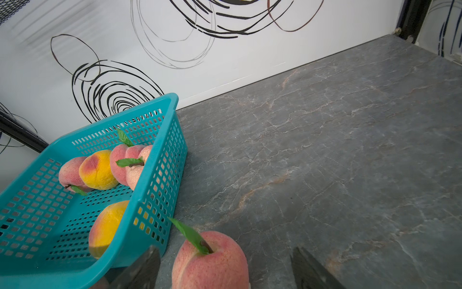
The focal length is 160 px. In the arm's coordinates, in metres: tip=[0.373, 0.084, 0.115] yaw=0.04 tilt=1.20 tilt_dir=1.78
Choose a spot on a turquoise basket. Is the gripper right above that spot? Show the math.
Turquoise basket: at (47, 217)
Spot straight below the gripper: (268, 261)
Error right in the image ≈ -0.432 m
Error up in the image ≈ 0.081 m
Image right, in the arm's axes = (cos(yaw), sin(yaw)) = (cos(0.04), sin(0.04)) = (0.999, 0.040)
Image up, in the arm's axes = (-sin(yaw), cos(yaw)) = (-0.040, 0.999)
Move = error right * image right + error up * image up = -0.432 * (0.999, 0.040) + 0.081 * (-0.040, 0.999) = (-0.435, 0.064) m
Target = tip + move = (0.373, 0.084) + (-0.435, 0.064) = (-0.062, 0.148) m
Distance to move = sqrt((-0.435)^2 + 0.064^2) = 0.440 m
Lined up (within 0.02 m)? 0.440 >= 0.02, so no
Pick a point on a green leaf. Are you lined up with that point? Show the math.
Green leaf: at (124, 139)
Spot straight below the gripper: (268, 261)
Error right in the image ≈ -0.233 m
Error up in the image ≈ 0.184 m
Image right, in the arm's axes = (cos(yaw), sin(yaw)) = (cos(0.04), sin(0.04)) = (0.999, 0.040)
Image up, in the arm's axes = (-sin(yaw), cos(yaw)) = (-0.040, 0.999)
Move = error right * image right + error up * image up = -0.233 * (0.999, 0.040) + 0.184 * (-0.040, 0.999) = (-0.240, 0.174) m
Target = tip + move = (0.373, 0.084) + (-0.240, 0.174) = (0.133, 0.258) m
Distance to move = sqrt((-0.240)^2 + 0.174^2) = 0.296 m
Lined up (within 0.02 m)? 0.296 >= 0.02, so no
